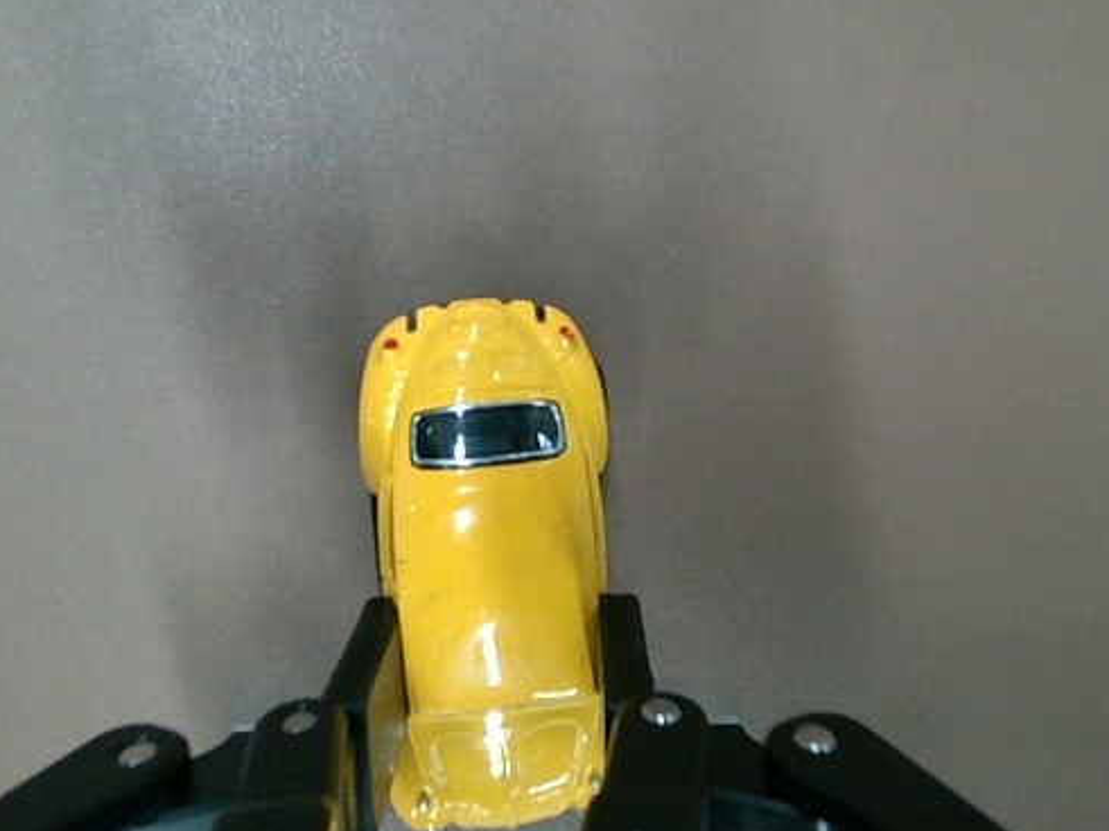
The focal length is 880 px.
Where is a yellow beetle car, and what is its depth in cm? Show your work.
Position in the image: (486, 543)
Edge pixels: (378, 564), (606, 564)
Apparent size = 606 - 378 = 228 px
Actual size ≈ 4.0 cm
Depth = focal length × actual size / apparent size = 880 × 4.0 / 228 = 15.4 cm
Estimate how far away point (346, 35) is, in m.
0.172
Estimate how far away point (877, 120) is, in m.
0.190
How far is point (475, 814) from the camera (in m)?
0.143
